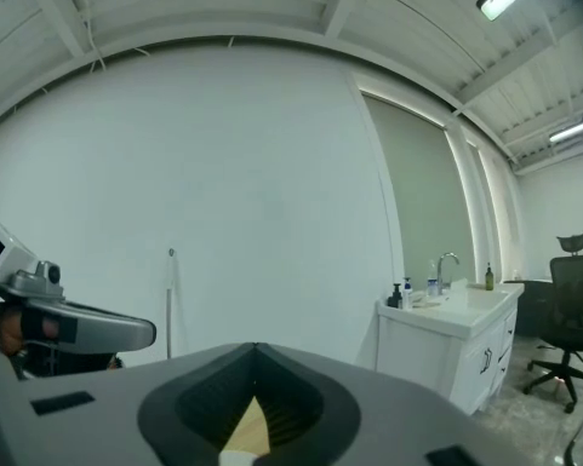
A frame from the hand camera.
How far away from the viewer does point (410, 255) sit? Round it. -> Around 118 cm.
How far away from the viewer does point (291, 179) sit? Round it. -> Around 90 cm.
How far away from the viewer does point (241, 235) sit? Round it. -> Around 78 cm.
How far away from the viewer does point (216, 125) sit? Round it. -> Around 86 cm.
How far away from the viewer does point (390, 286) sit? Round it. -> Around 94 cm.
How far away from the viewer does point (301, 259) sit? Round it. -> Around 83 cm.
